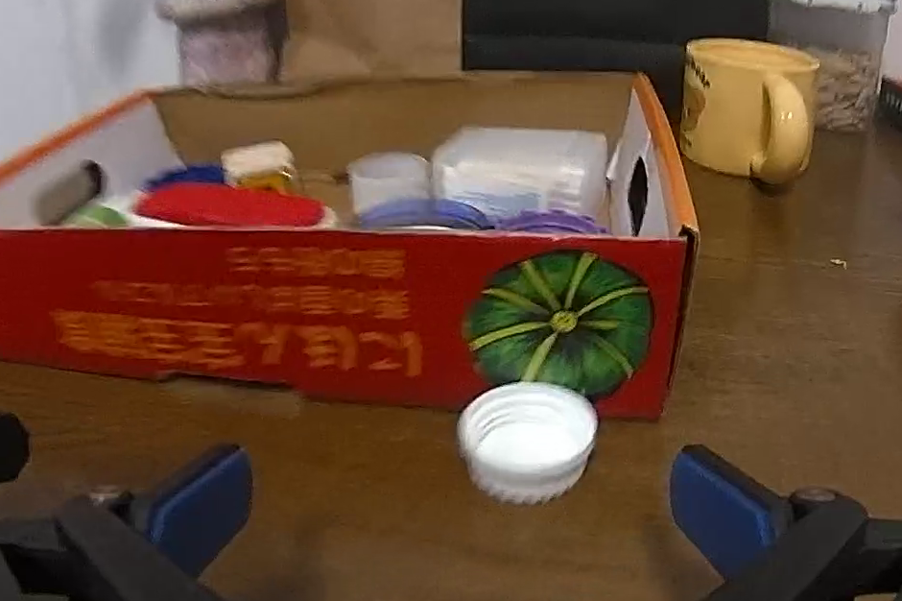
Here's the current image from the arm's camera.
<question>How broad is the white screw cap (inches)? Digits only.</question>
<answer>1.6</answer>
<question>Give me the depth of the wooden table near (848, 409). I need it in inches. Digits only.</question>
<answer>9.2</answer>
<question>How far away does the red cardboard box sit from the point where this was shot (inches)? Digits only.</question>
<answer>9.1</answer>
